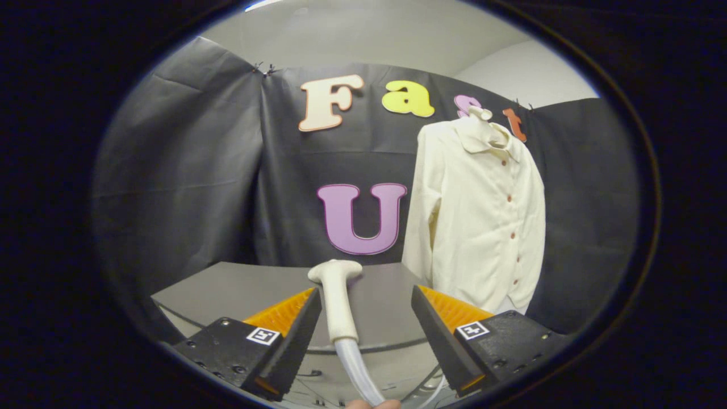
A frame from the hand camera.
Q: How much further away from here is the cream long-sleeved shirt at x=483, y=216 than the white garment steamer wand at x=337, y=301? Measure in mm.
A: 111 mm.
Q: How much further away from here is the spot at x=410, y=224 than the spot at x=431, y=177? Measure in mm.
A: 87 mm.
Q: How much further away from here is the spot at x=238, y=178 than the spot at x=433, y=277? Measure in mm.
A: 125 mm.
Q: How much further away from here is the spot at x=257, y=211 than the grey table at x=227, y=284? Measure in mm.
A: 266 mm.
Q: Tell me how far into the scene the spot at x=278, y=137 sits, measured from the camera. Measure in mm.
A: 559 mm.
Q: How far off is the spot at x=433, y=277 from the white garment steamer wand at x=337, y=301? Measure in mm.
A: 207 mm.
Q: What's the depth to the spot at x=499, y=211? Measure in mm.
A: 332 mm.
